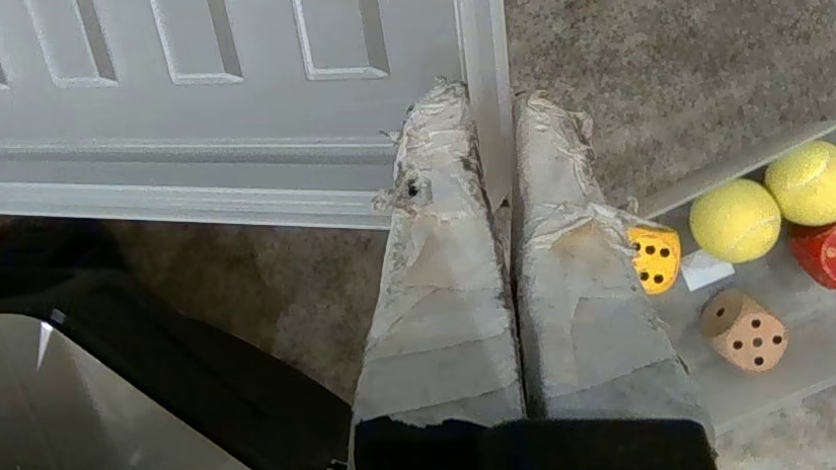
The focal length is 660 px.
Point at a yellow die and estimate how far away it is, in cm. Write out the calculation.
Position in the image: (656, 240)
Endpoints: (651, 227), (664, 291)
Size in the image = sqrt((664 - 651)^2 + (291 - 227)^2) = 65 px
Physical size: about 5.3 cm
Depth = focal length * physical size / size in the image = 660 * 5.3 / 65 = 53.8 cm
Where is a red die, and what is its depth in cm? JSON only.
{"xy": [835, 248], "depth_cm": 50.6}
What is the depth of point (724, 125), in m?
0.55
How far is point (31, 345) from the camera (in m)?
0.33
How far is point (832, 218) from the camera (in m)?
0.50
